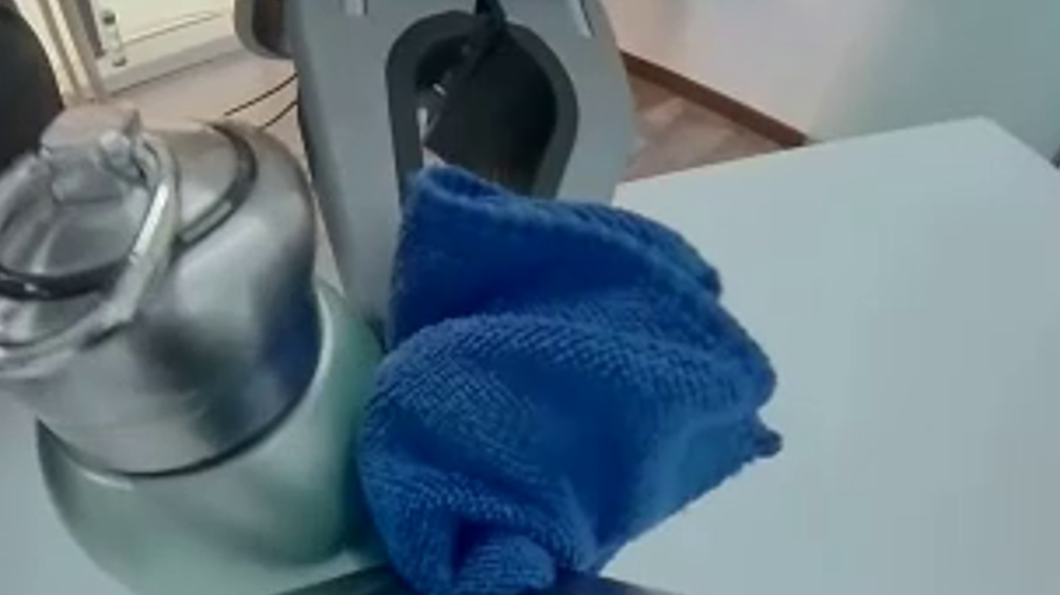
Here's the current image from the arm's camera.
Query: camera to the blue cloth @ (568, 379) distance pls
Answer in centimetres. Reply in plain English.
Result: The distance between the lens and the blue cloth @ (568, 379) is 9.5 cm.
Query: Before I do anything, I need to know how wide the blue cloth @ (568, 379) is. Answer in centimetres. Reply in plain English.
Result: Edge to edge, the blue cloth @ (568, 379) spans 7.6 cm.
